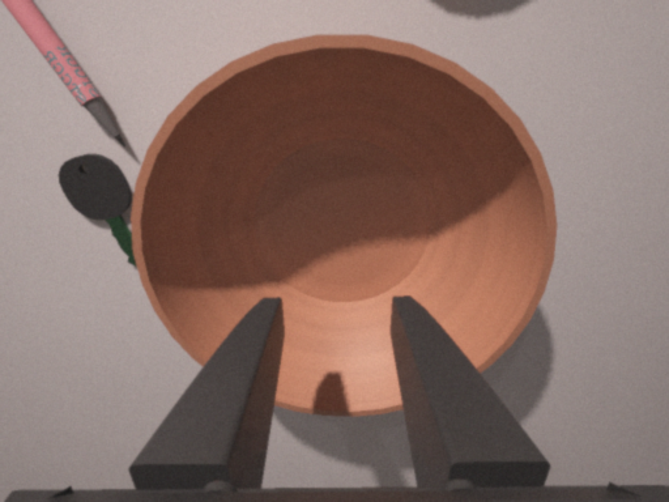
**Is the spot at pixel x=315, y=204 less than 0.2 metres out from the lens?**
yes

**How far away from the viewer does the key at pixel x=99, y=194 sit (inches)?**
Measured from the camera, the key at pixel x=99, y=194 is 6.2 inches away.

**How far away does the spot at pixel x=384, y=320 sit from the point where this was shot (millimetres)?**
Measured from the camera, the spot at pixel x=384, y=320 is 169 millimetres away.

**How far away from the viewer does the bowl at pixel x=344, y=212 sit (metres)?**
The distance between the lens and the bowl at pixel x=344, y=212 is 0.155 metres.

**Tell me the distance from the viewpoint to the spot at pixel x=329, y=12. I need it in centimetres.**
The spot at pixel x=329, y=12 sits 12.7 centimetres from the camera.

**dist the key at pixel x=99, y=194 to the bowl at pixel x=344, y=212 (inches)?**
Between the key at pixel x=99, y=194 and the bowl at pixel x=344, y=212, the distance is 4.0 inches.

